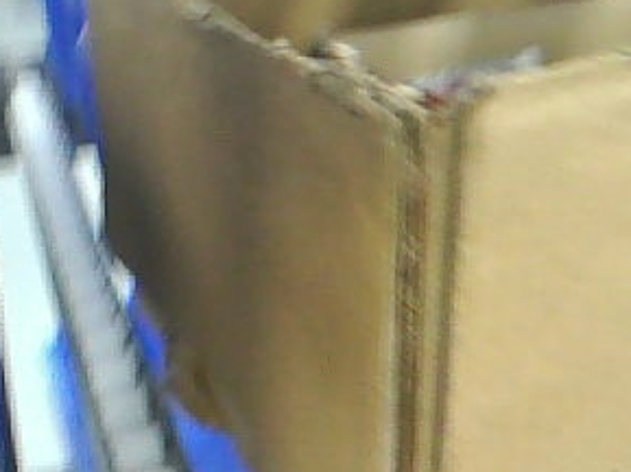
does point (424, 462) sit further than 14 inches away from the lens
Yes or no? no
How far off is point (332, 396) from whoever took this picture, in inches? Somewhere near 12.1 inches.
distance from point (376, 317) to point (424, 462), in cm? I'd say 4.2 centimetres.
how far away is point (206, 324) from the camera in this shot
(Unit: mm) It's roughly 410 millimetres from the lens.
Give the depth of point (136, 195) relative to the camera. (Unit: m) It's roughly 0.467 metres from the lens.
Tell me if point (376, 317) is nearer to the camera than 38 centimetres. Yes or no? yes
